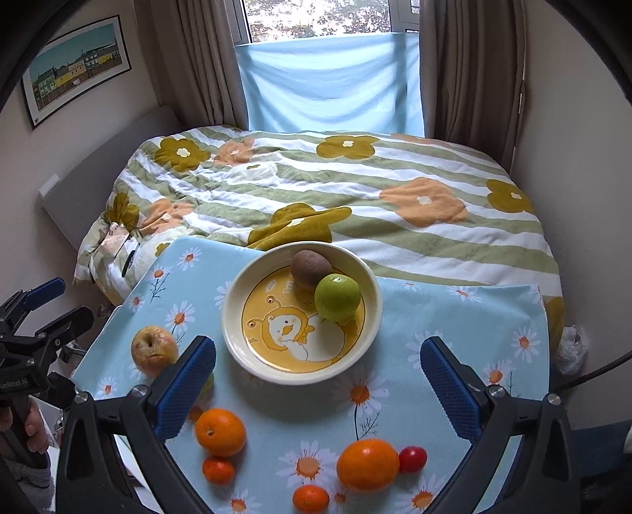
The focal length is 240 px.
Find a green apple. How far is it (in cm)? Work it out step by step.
Location: (336, 297)
Edges: (329, 319), (344, 275)
Span in the image = sqrt((344 - 329)^2 + (319 - 275)^2) = 46 px
Physical span ≈ 5.3 cm
Distance from the camera = focal length * physical span / span in the image = 240 * 5.3 / 46 = 27.7 cm
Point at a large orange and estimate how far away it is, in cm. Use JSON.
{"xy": [367, 466], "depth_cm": 15.5}
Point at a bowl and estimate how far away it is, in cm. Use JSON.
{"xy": [275, 332], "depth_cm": 29.7}
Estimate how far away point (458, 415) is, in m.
0.066
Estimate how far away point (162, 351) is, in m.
0.247
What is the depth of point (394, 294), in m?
0.316
